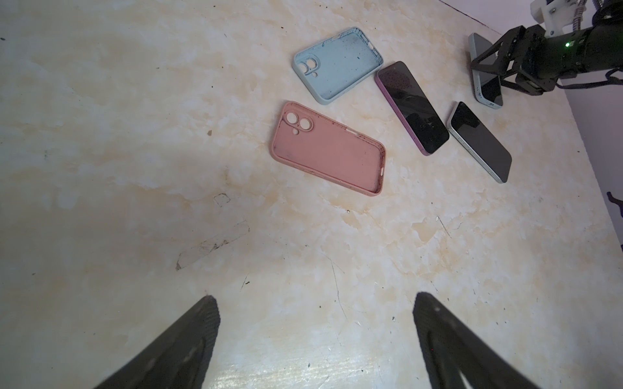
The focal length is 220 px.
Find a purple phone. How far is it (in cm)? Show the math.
Position in the image: (413, 108)
Edge pixels: (386, 67), (438, 148)
Span in the image = sqrt((438 - 386)^2 + (148 - 67)^2) = 96 px
Real span ≈ 14.6 cm
Depth = focal length * real span / span in the image = 220 * 14.6 / 96 = 33.5 cm
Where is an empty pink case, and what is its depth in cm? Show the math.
Position in the image: (328, 148)
Edge pixels: (276, 127), (384, 169)
Span in the image = sqrt((384 - 276)^2 + (169 - 127)^2) = 116 px
Real span ≈ 15.3 cm
Depth = focal length * real span / span in the image = 220 * 15.3 / 116 = 29.0 cm
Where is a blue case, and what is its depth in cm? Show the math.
Position in the image: (338, 64)
Edge pixels: (322, 41), (353, 86)
Span in the image = sqrt((353 - 322)^2 + (86 - 41)^2) = 55 px
Real span ≈ 7.7 cm
Depth = focal length * real span / span in the image = 220 * 7.7 / 55 = 30.8 cm
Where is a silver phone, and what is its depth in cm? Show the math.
Position in the image: (480, 141)
Edge pixels: (452, 113), (508, 173)
Span in the image = sqrt((508 - 452)^2 + (173 - 113)^2) = 82 px
Real span ≈ 14.7 cm
Depth = focal length * real span / span in the image = 220 * 14.7 / 82 = 39.4 cm
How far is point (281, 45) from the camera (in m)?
0.297
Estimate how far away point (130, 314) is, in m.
0.173
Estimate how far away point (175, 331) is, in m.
0.070
